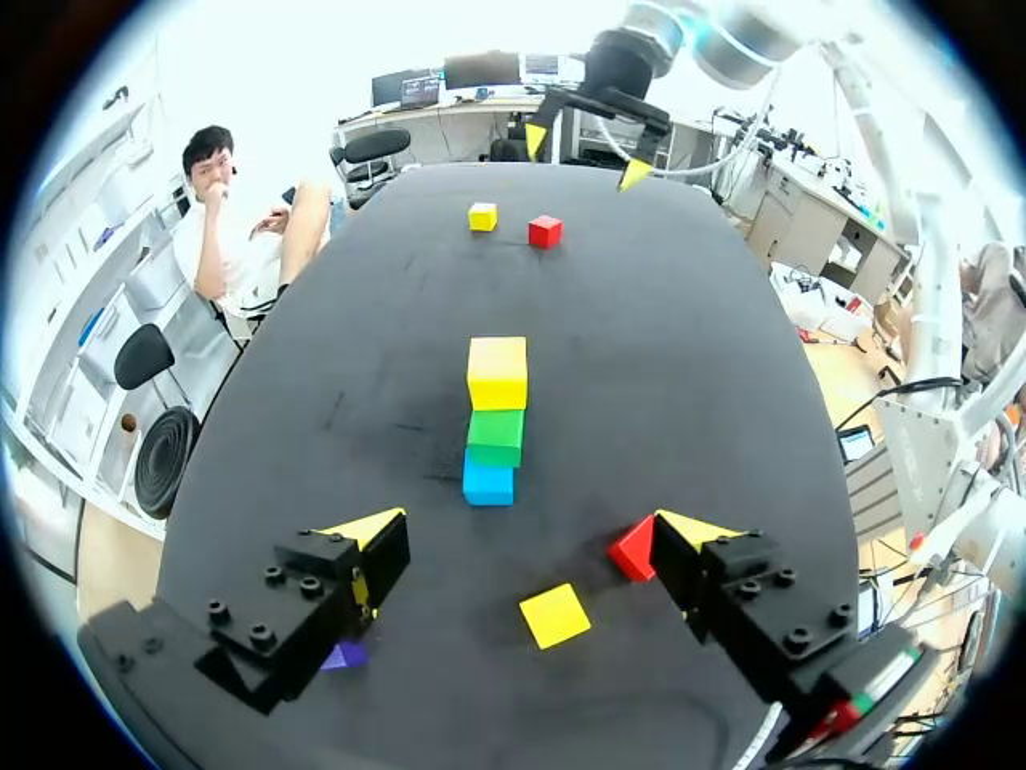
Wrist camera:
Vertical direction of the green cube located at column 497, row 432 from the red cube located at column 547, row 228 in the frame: down
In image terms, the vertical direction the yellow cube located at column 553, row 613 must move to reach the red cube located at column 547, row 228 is up.
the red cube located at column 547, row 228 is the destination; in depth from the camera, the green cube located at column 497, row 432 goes farther
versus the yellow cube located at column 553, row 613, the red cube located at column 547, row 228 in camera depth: farther
